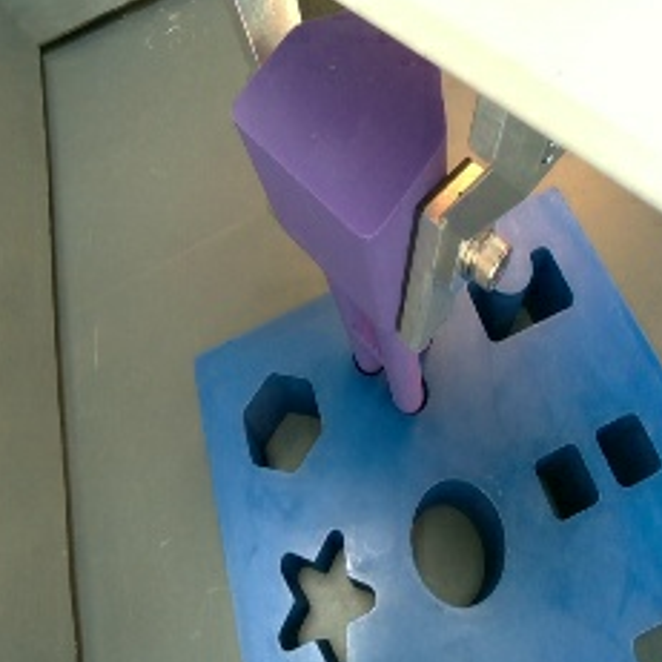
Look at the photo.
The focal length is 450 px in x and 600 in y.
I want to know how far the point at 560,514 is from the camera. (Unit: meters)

0.255

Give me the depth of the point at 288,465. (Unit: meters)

0.278

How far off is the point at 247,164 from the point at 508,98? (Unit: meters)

0.325

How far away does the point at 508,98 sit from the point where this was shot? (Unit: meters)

0.071

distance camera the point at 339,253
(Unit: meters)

0.130

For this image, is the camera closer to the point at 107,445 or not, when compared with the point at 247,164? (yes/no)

Yes

